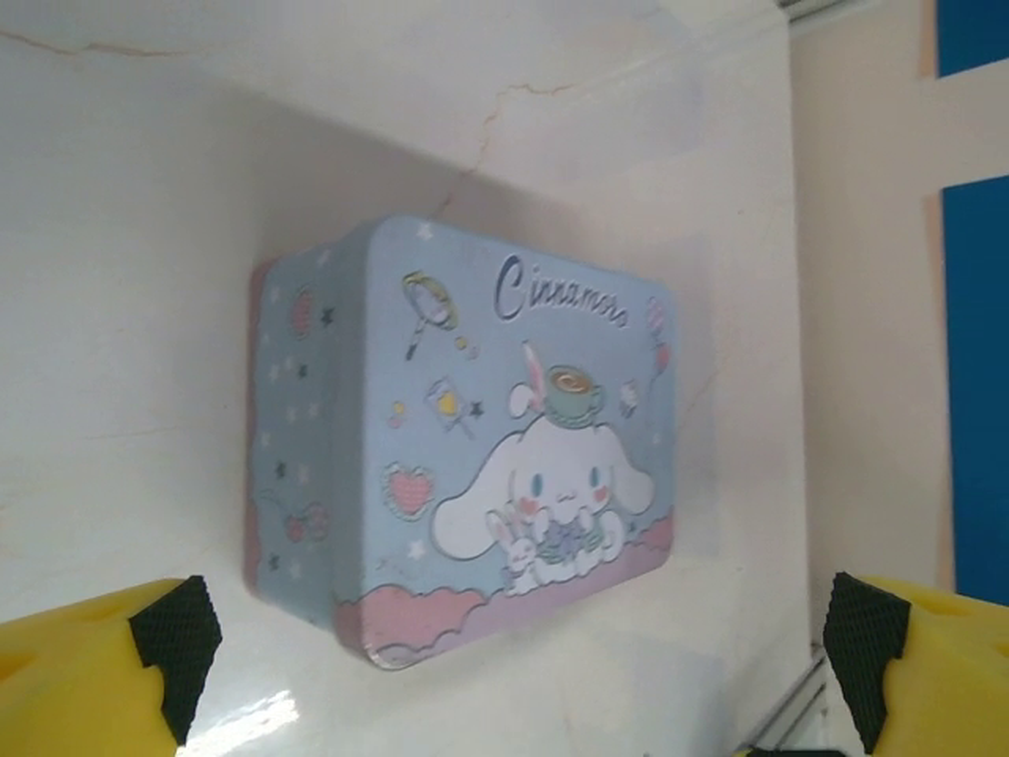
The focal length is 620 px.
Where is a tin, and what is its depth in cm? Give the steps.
Location: (475, 458)
Edge pixels: (459, 645), (463, 230)
Span in pixels = √((463 - 459)² + (645 - 230)²) = 415 px
Physical span ≈ 12.7 cm
Depth = focal length · physical span / span in pixels = 620 · 12.7 / 415 = 19.0 cm
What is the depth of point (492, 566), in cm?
20.0
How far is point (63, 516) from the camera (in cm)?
17.6
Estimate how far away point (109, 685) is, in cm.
7.3
